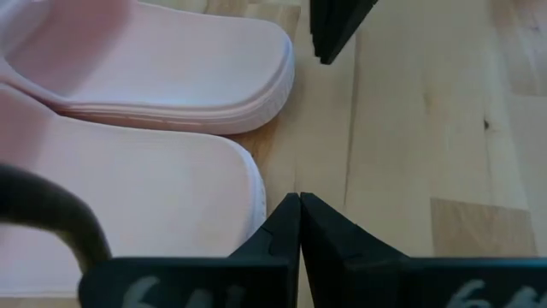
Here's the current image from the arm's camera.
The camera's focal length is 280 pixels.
What depth would a depth sensor at the camera report for the surface at column 157, row 181?

The camera sees the surface at column 157, row 181 at a depth of 129 millimeters.

Please tell me the depth of the surface at column 493, row 85 as seen from the camera.

Measured from the camera, the surface at column 493, row 85 is 171 millimeters away.

Let me check the distance from the surface at column 493, row 85 to the surface at column 157, row 181.

The direct distance between the surface at column 493, row 85 and the surface at column 157, row 181 works out to 204 millimeters.

Answer this for the image: the surface at column 240, row 222 closer to the camera than the surface at column 435, row 234?

Yes

How far does the camera sit from the surface at column 167, row 205?

Along the camera's viewing axis, the surface at column 167, row 205 is 123 millimeters out.

From this vantage point, how far off is the surface at column 21, row 293?

In this image, the depth of the surface at column 21, row 293 is roughly 115 millimeters.

depth of the surface at column 281, row 160

Along the camera's viewing axis, the surface at column 281, row 160 is 160 millimeters out.

Q: distance between the surface at column 281, row 160 and the surface at column 240, row 222?

Measured point to point, the surface at column 281, row 160 and the surface at column 240, row 222 are 56 millimeters apart.

